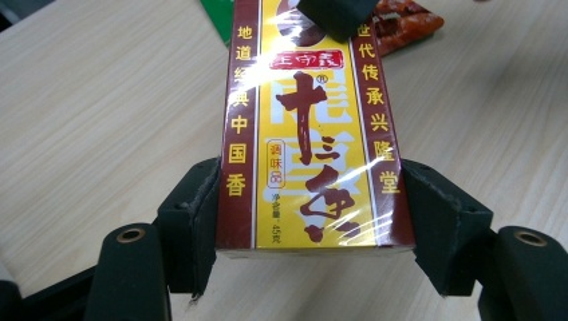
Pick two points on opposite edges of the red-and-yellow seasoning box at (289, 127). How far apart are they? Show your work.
Physical span ~ 5.0 cm
Edge pixels: (225, 127), (393, 127)
Span in the image = 393 - 225 = 168 px
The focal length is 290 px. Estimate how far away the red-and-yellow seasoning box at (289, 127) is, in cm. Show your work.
Depth = focal length * physical span / span in the image = 290 * 5.0 / 168 = 8.6 cm
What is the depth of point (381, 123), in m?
0.088
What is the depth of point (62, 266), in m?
0.174
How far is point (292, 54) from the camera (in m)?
0.098
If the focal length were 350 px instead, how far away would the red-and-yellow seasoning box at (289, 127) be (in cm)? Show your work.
Depth = focal length * physical span / span in the image = 350 * 5.0 / 168 = 10.4 cm
